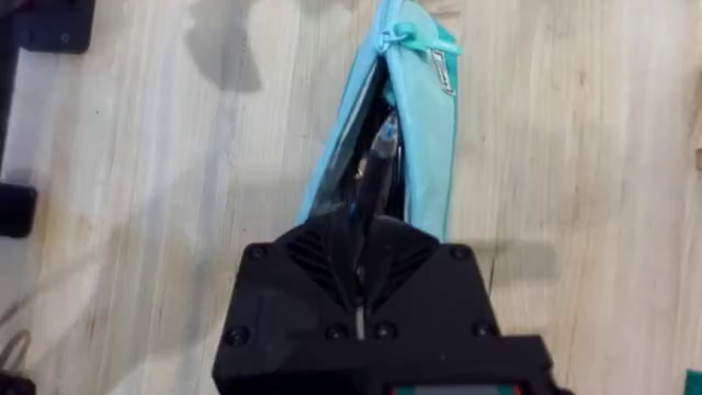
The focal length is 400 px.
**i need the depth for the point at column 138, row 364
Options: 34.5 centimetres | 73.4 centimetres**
34.5 centimetres

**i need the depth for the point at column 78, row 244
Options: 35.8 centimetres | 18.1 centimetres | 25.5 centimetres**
35.8 centimetres

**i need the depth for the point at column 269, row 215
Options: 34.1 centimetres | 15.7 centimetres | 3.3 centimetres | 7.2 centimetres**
34.1 centimetres

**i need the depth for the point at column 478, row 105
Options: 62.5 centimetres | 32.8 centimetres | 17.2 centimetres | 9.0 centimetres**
32.8 centimetres

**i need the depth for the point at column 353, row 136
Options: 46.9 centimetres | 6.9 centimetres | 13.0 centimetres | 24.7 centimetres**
24.7 centimetres

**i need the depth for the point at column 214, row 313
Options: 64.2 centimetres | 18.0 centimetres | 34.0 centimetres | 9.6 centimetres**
34.0 centimetres

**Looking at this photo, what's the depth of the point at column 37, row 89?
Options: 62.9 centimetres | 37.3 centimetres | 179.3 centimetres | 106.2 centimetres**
37.3 centimetres

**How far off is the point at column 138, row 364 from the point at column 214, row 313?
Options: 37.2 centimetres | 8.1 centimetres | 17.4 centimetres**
8.1 centimetres

